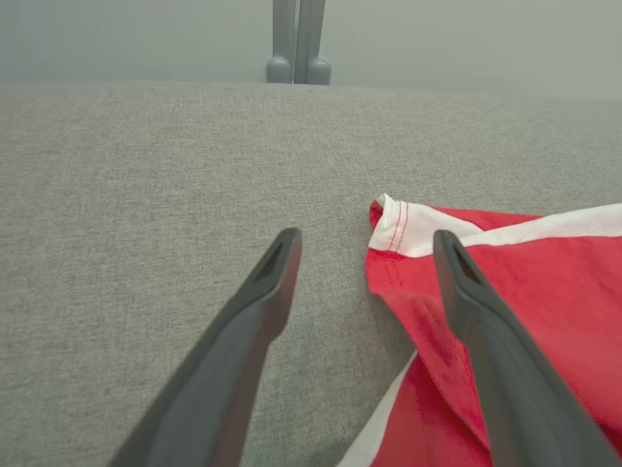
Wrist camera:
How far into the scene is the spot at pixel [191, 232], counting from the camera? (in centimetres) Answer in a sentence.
The distance between the lens and the spot at pixel [191, 232] is 18.0 centimetres.
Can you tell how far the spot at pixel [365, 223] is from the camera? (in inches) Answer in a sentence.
From the viewpoint of this photo, the spot at pixel [365, 223] is 7.6 inches away.
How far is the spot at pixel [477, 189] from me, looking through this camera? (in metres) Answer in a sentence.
Seen from the camera, the spot at pixel [477, 189] lies at a depth of 0.220 metres.
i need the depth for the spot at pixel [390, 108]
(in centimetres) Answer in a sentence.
The camera is separated from the spot at pixel [390, 108] by 27.7 centimetres.
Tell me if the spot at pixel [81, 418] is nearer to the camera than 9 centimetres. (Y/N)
N.
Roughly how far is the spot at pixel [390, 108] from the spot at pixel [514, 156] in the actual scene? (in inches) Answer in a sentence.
The distance of the spot at pixel [390, 108] from the spot at pixel [514, 156] is about 4.4 inches.
